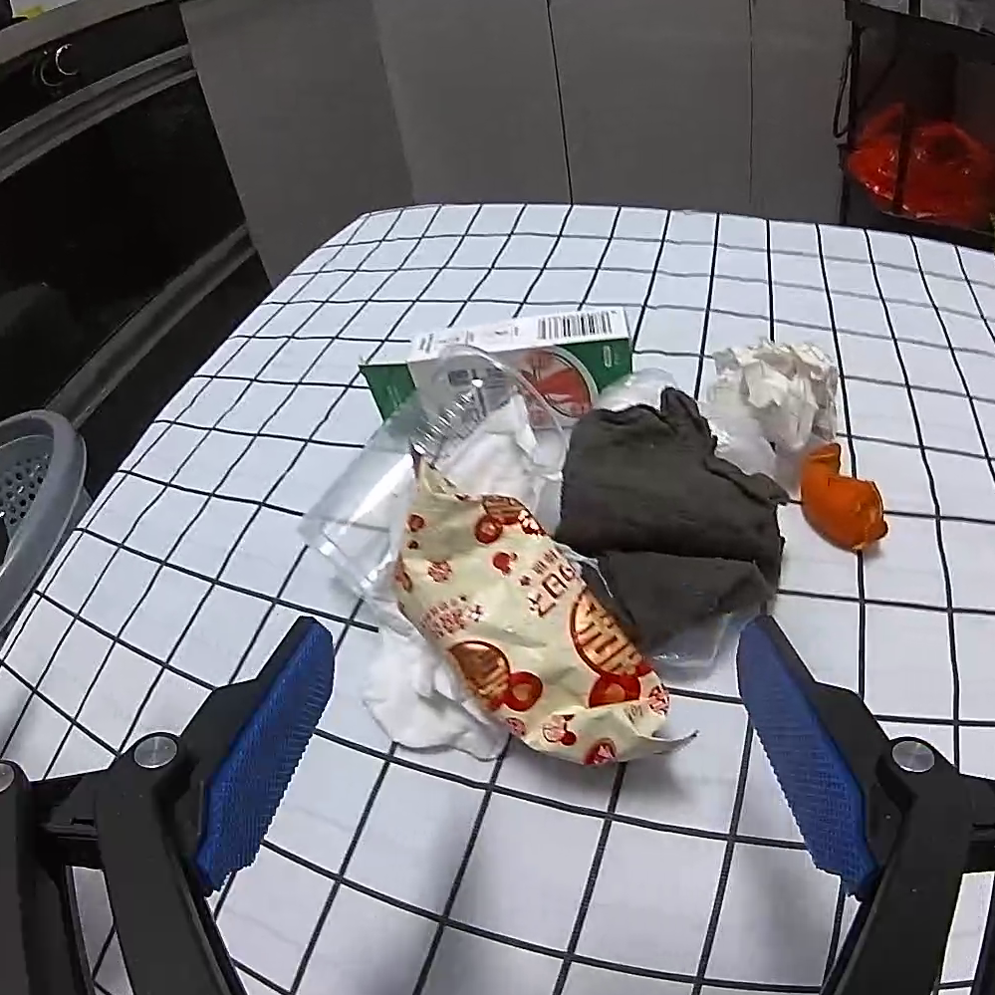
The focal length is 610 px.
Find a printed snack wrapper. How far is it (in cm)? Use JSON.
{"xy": [533, 628], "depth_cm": 16.3}
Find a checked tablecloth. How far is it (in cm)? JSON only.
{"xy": [981, 599], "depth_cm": 19.7}
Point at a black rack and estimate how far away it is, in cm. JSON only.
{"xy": [941, 31], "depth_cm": 44.1}
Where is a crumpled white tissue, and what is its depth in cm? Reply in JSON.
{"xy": [777, 394], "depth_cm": 22.6}
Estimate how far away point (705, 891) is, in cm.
14.9
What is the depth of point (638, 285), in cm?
38.3
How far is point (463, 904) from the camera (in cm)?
15.4
